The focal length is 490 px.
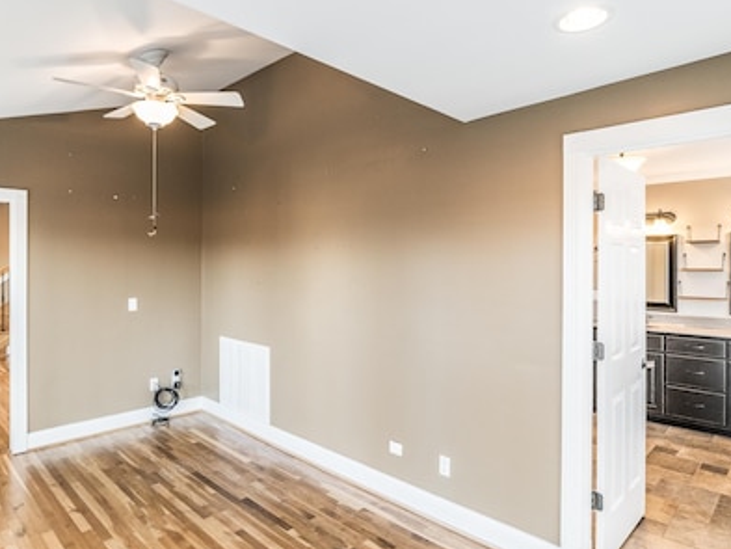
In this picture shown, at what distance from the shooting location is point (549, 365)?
8.41ft

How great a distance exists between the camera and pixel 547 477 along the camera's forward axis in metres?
2.59

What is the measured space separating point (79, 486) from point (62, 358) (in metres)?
1.31

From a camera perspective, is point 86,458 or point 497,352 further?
point 86,458

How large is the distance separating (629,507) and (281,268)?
2986mm

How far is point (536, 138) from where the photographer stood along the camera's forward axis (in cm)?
257

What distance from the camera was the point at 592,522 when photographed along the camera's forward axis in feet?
8.61

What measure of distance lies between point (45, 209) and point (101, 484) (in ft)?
7.74

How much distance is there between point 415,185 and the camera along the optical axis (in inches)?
125

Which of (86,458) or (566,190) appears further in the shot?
(86,458)

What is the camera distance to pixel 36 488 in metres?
3.42

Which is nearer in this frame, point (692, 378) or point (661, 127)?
point (661, 127)

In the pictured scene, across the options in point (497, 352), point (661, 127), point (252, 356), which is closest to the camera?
point (661, 127)

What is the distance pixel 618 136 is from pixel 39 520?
3.92m

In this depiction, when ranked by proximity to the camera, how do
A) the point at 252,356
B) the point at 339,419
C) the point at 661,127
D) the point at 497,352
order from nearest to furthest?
the point at 661,127, the point at 497,352, the point at 339,419, the point at 252,356

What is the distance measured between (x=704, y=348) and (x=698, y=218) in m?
1.43

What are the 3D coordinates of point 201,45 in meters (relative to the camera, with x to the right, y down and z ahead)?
(-1.14, -1.59, 3.28)

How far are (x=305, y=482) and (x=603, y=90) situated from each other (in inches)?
124

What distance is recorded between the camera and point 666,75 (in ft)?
7.08

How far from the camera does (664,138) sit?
85.2 inches

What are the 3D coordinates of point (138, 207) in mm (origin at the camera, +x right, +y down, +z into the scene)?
(-2250, -669, 4723)

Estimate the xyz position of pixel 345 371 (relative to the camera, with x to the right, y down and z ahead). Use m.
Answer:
(-0.16, 0.72, 3.70)

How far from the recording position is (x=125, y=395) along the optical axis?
15.3ft
